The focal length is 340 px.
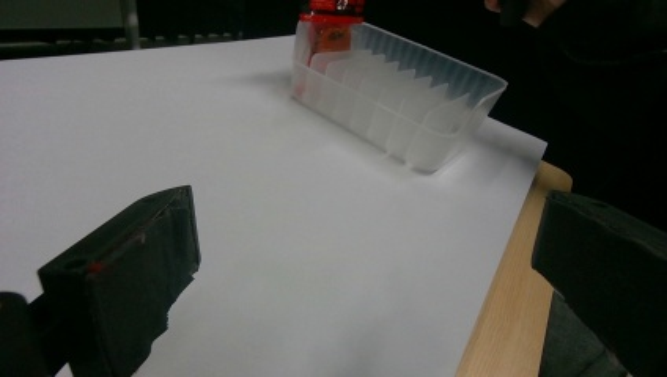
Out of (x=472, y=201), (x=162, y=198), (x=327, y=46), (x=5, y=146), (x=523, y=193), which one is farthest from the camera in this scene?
(x=327, y=46)

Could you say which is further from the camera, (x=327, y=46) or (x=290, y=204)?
(x=327, y=46)

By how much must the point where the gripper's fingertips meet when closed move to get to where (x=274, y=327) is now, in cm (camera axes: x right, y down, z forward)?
(-4.3, 7.1, 7.8)

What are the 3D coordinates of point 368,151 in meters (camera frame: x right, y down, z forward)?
(0.039, -0.041, 0.377)

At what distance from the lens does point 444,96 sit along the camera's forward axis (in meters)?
0.436

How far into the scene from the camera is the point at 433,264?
0.261 m

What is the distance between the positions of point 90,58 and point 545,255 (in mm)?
492

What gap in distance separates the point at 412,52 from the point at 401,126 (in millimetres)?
152

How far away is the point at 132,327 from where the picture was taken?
0.064 m

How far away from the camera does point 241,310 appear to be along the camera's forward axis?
0.196 metres

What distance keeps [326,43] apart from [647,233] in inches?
16.31

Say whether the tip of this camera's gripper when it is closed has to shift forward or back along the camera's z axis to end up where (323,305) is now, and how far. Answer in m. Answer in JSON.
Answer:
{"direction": "forward", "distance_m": 0.097}

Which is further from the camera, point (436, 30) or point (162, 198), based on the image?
point (436, 30)

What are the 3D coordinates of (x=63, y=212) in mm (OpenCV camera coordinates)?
(-175, 16, 219)

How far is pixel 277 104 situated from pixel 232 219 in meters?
0.209

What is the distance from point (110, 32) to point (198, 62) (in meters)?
1.887

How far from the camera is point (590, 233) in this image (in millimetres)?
75

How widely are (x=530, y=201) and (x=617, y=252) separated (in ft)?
1.263

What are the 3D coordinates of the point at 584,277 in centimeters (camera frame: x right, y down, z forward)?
(5.6, 2.0, 7.6)

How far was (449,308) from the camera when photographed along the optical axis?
0.231 m

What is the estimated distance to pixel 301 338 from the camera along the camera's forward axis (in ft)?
0.625

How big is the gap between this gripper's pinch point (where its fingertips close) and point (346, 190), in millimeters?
197

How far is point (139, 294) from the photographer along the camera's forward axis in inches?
2.61

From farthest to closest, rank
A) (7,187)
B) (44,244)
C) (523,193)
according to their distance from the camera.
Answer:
(523,193)
(7,187)
(44,244)

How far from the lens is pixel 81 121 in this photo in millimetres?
299

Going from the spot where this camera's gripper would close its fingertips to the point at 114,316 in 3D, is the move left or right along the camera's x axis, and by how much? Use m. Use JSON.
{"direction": "left", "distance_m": 0.048}
